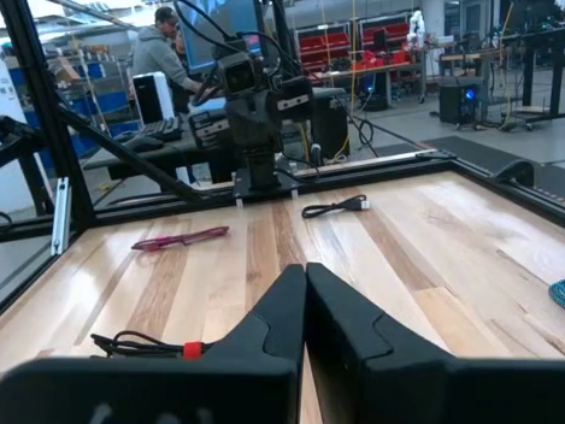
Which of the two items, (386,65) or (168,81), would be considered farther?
(386,65)

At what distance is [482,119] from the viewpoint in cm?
443.4

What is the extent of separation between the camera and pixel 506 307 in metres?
0.381

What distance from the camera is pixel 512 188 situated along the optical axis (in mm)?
625

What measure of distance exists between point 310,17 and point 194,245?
4578 millimetres

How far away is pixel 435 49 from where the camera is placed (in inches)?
180.04

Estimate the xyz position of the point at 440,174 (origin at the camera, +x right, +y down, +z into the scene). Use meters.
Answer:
(0.308, -0.074, 0.783)

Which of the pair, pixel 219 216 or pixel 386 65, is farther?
pixel 386 65

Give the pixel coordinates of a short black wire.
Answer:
(335, 208)

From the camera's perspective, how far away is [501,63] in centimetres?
434.7

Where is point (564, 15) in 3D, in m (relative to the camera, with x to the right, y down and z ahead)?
(2.831, -1.982, 4.060)

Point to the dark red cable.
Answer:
(180, 240)

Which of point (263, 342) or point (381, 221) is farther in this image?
point (381, 221)

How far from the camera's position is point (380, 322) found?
0.238ft

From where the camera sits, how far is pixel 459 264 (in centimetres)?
46.5

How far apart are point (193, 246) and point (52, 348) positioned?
0.823 feet

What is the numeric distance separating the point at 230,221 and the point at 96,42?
13.354ft

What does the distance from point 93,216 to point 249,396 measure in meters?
0.830

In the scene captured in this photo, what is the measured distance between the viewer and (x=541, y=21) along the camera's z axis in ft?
13.528
